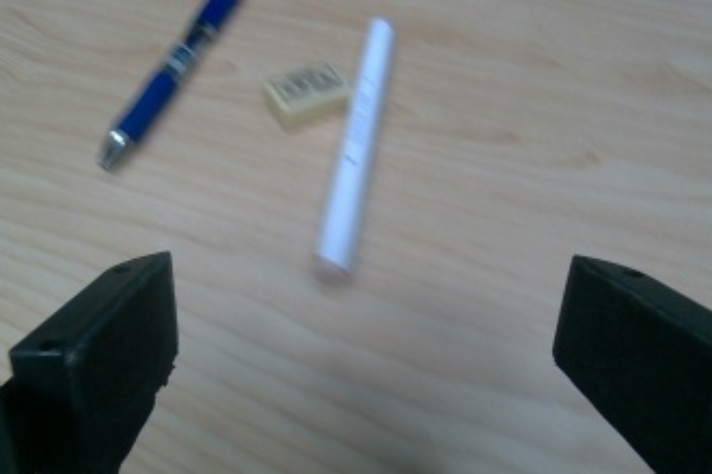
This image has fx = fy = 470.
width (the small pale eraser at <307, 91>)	3.4 cm
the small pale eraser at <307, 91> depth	19.8 cm
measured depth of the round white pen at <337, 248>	15.7 cm
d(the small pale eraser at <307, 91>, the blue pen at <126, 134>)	7.7 cm
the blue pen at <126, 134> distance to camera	19.1 cm
